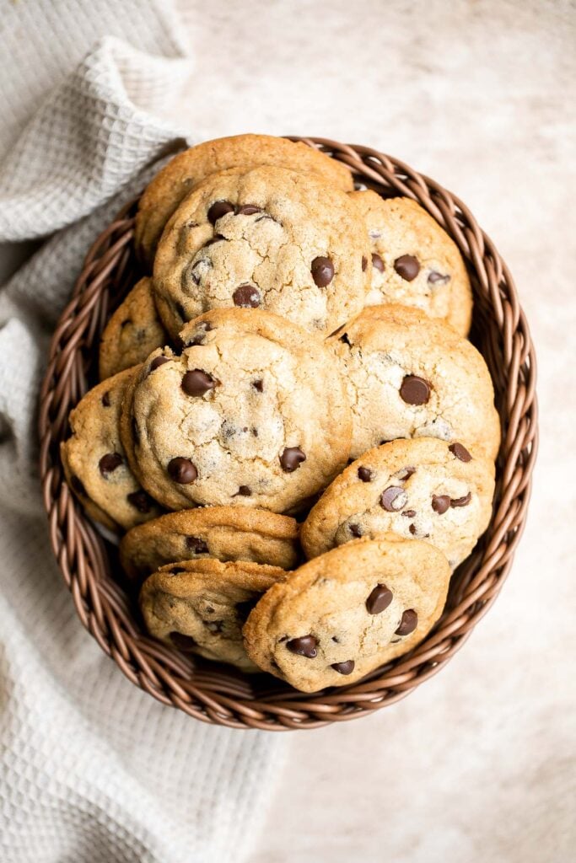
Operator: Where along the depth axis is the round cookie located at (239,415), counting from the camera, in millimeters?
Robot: 470 millimeters
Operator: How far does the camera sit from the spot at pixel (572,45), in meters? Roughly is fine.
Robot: 0.62 meters
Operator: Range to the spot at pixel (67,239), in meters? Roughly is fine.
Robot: 0.57 meters
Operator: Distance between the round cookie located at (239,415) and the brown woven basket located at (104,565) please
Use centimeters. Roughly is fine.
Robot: 10 centimeters
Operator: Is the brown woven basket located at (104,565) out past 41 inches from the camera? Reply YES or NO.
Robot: NO
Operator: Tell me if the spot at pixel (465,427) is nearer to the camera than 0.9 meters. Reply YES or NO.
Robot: YES
